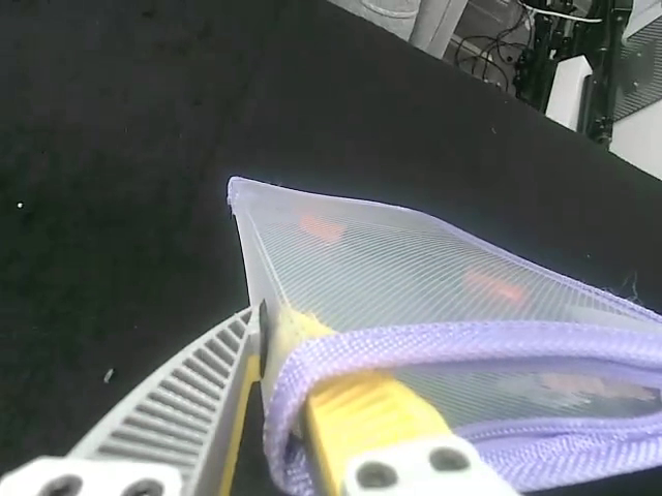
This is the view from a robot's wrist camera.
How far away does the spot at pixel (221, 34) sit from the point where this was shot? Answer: 364 mm
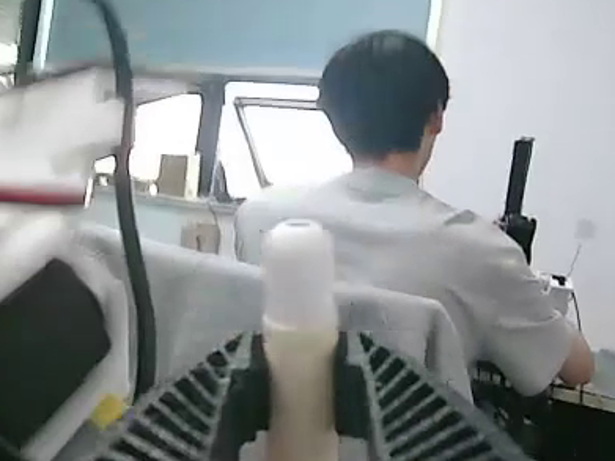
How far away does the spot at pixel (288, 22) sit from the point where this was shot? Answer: 2487 mm
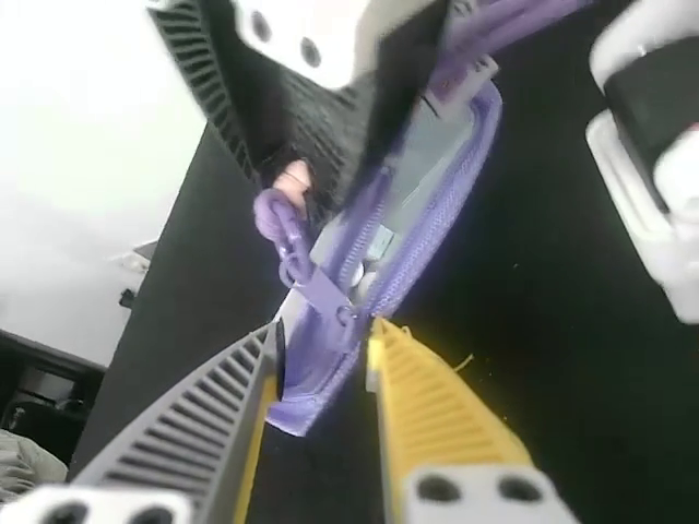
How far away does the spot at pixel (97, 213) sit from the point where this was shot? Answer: 1345 mm
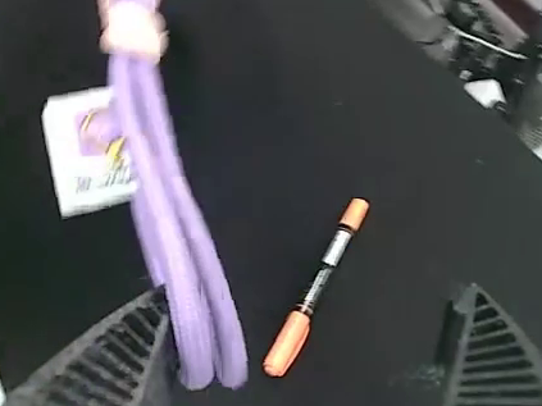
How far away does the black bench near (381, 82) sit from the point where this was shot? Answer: 444 mm
